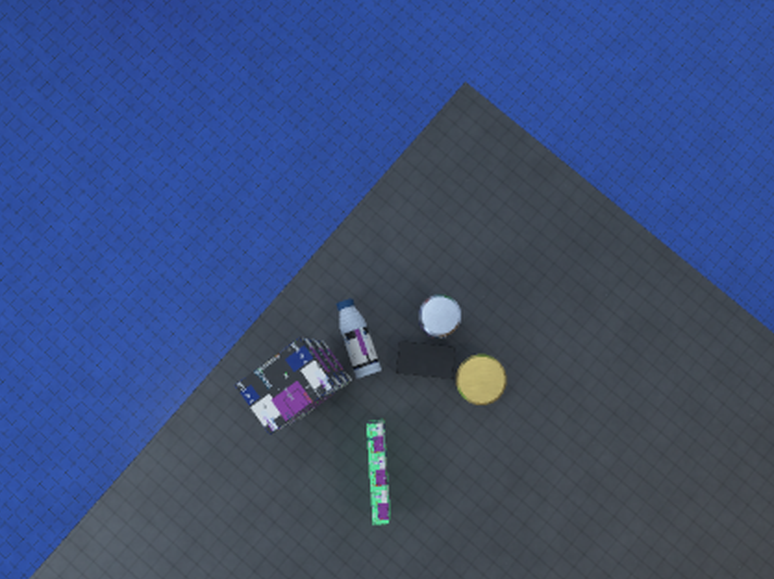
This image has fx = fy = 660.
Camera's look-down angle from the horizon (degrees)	84
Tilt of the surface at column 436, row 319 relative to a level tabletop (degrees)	1
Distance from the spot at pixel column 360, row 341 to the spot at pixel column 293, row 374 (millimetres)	217
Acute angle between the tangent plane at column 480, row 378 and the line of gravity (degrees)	90
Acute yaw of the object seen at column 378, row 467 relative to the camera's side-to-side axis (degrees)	86
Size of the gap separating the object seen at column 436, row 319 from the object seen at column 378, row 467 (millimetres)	161
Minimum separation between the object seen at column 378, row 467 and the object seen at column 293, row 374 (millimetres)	73
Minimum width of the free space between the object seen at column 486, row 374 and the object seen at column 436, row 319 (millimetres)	49
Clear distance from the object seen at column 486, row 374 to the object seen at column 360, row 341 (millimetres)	126
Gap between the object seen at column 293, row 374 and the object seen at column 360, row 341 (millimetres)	10
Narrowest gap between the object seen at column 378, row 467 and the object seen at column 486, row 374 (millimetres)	135
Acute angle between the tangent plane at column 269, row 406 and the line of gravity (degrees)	90
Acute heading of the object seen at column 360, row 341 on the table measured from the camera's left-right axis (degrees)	71
